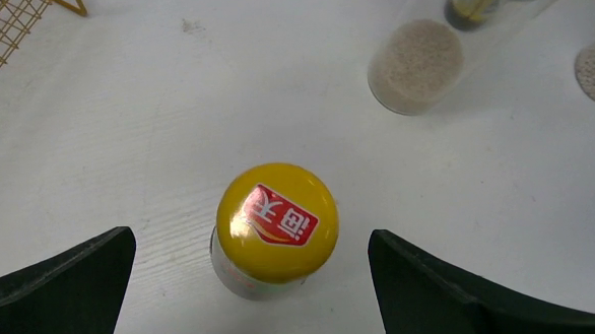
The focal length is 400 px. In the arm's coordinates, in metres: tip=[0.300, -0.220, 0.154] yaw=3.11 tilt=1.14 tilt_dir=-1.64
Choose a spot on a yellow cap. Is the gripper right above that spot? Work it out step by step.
Yellow cap: at (276, 221)
Where the gripper would land: (251, 237)
Error right in the image ~ 0.004 m
Error up in the image ~ -0.003 m
Image right, in the arm's axes = (cos(yaw), sin(yaw)) = (cos(3.11), sin(3.11)) = (-1.000, 0.032)
Image up, in the arm's axes = (-sin(yaw), cos(yaw)) = (-0.032, -1.000)
Move = error right * image right + error up * image up = 0.004 * (-1.000, 0.032) + (-0.003) * (-0.032, -1.000) = (-0.004, 0.003) m
Goal = tip + move = (0.300, -0.220) + (-0.004, 0.003) = (0.296, -0.217) m
Length of the move = sqrt((-0.004)**2 + 0.003**2) = 0.005 m
Lined up (within 0.02 m)? 0.005 < 0.02, so yes
